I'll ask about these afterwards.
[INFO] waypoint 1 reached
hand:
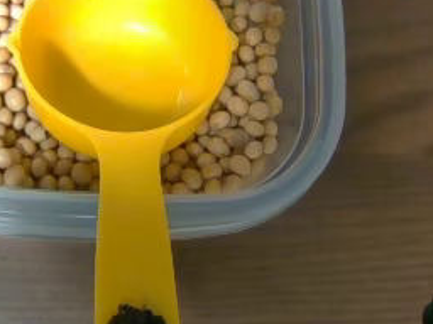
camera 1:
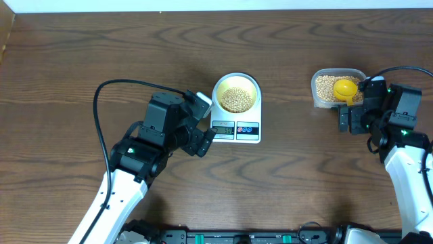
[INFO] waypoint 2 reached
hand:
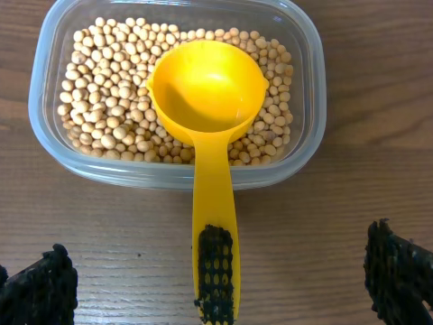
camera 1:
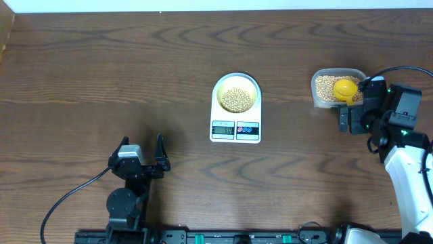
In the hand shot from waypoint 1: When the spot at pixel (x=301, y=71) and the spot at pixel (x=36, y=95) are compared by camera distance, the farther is the spot at pixel (x=301, y=71).
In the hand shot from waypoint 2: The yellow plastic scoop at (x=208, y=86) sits 188 mm from the camera.
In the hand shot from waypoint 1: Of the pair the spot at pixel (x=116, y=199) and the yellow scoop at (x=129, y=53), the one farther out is the yellow scoop at (x=129, y=53).
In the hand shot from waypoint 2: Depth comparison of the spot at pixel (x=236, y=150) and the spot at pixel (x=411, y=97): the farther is the spot at pixel (x=411, y=97).
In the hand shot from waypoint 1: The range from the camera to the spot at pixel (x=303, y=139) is 171 mm.
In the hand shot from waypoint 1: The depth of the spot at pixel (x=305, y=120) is 173 mm.
